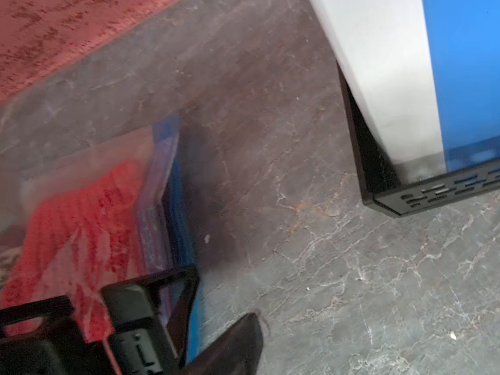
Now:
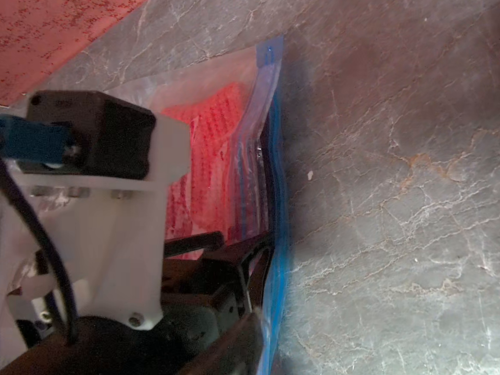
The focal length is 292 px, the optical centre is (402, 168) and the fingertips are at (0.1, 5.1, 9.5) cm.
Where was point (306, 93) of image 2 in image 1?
[199, 167]
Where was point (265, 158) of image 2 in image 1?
[169, 220]
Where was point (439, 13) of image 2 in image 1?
[307, 93]
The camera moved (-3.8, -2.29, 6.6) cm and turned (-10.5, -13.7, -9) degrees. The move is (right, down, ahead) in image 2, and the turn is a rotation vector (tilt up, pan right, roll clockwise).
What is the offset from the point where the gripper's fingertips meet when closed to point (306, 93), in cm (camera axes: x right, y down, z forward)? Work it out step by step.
In image 1: (199, 167)
Lens distortion: small
Corrected for the turn = (199, 167) rotated by (10.5, 13.7, 9) degrees = (292, 92)
Parallax in x = 292 - 306 = -14 px
Pixels from centre = 292 - 402 = -110 px
Depth = (focal length × move right - pixels from centre × move ahead) / parallax = (292 × (-3.8) - (-110) × 6.6) / (-14) = (-1109.6 - (-726)) / (-14) = -383.6 / (-14) = 27.4 cm
Right of the camera ≈ -9.0 cm
Down from the camera ≈ -6.6 cm
Offset = (right, down, depth) - fingertips = (-9.0, -6.6, 27.4) - (0.1, 5.1, 9.5) = (-9.1, -11.7, 17.9) cm
Would closing now pinch that exact spot? no
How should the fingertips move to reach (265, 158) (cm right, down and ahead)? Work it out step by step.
In image 1: (169, 220)
Lens distortion: small, but non-square pixels can throw off triangulation
Depth by eye ≈ 25.9 cm
Right of the camera = (x - centre x) × depth / focal length = (265 - 402) × 25.9 / 292 = -12.2 cm
Down from the camera = (y - centre y) × depth / focal length = (158 - 168) × 25.9 / 292 = -0.9 cm
Offset = (right, down, depth) - fingertips = (-12.2, -0.9, 25.9) - (0.1, 5.1, 9.5) = (-12.3, -6.0, 16.4) cm
Would closing now pinch that exact spot? no
